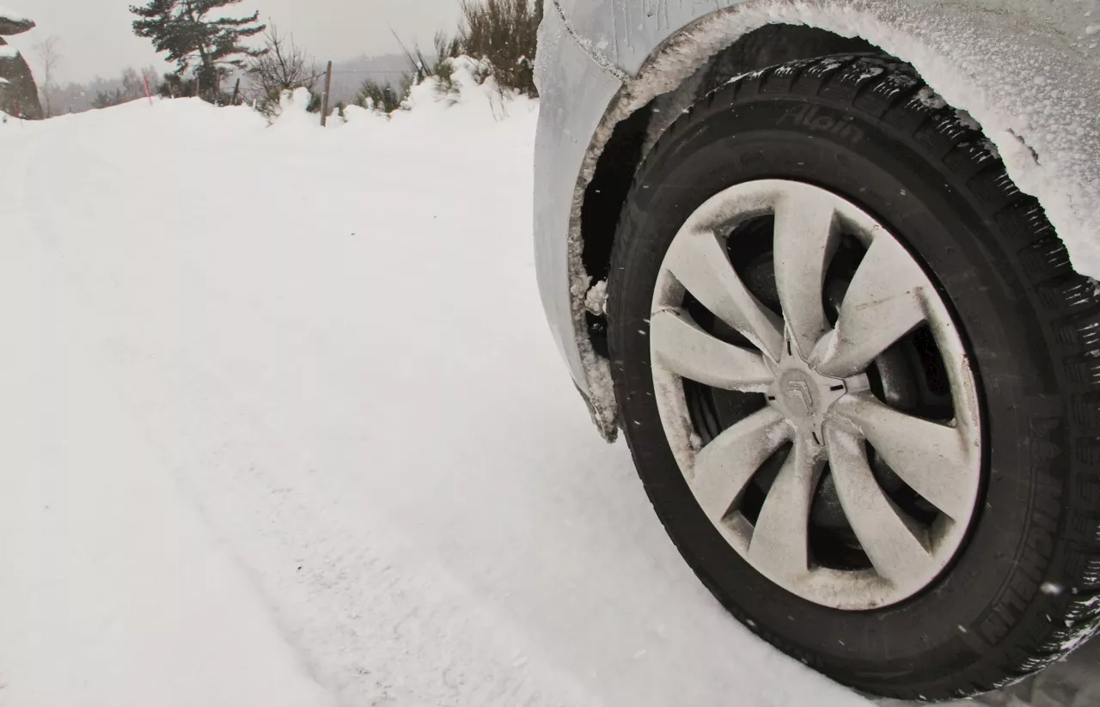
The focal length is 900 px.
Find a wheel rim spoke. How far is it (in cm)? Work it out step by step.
Location: (804, 262)
Edges: (803, 353), (808, 191)
Apparent size = √((808 − 803)² + (353 − 191)²) = 162 px
True size ≈ 15.9 cm
Distance from the camera = focal length × true size / apparent size = 900 × 15.9 / 162 = 88.3 cm
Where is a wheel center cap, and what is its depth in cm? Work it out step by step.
Location: (804, 395)
Edges: (785, 350), (823, 441)
Apparent size = √((823 − 785)² + (441 − 350)²) = 99 px
True size ≈ 9.9 cm
Distance from the camera = focal length × true size / apparent size = 900 × 9.9 / 99 = 90.0 cm
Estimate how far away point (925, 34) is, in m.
0.758
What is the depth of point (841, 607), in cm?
91.2
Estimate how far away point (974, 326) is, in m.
0.764
